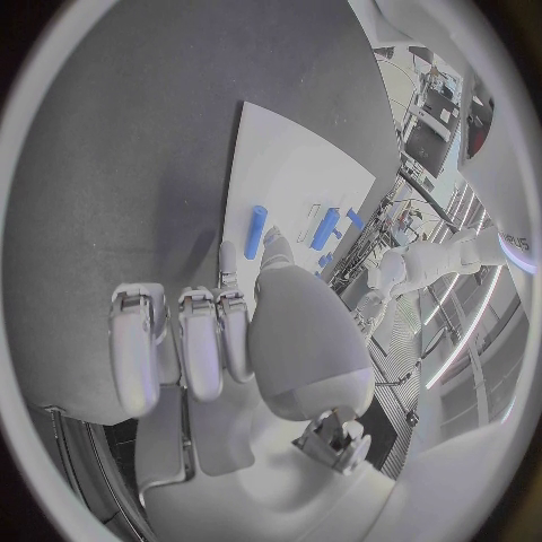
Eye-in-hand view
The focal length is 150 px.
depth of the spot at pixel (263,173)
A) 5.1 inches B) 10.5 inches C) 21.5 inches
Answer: A) 5.1 inches
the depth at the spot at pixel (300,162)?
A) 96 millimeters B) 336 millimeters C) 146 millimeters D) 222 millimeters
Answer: C) 146 millimeters
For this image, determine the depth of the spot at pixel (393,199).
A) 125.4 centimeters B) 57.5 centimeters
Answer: B) 57.5 centimeters
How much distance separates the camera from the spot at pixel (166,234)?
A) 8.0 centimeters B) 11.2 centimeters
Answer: B) 11.2 centimeters
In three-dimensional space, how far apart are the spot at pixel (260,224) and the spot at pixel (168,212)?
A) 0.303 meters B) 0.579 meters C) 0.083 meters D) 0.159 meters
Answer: C) 0.083 meters
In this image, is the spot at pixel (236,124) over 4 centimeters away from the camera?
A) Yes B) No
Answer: A) Yes
